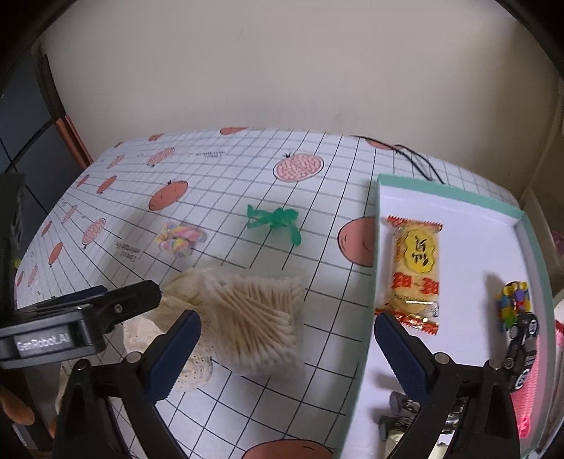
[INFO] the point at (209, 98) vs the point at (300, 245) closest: The point at (300, 245)
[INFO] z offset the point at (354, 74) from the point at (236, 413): 14.7 cm
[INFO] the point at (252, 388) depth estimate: 13.9 cm
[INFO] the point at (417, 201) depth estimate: 21.1 cm
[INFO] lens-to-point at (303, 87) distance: 33.3 cm
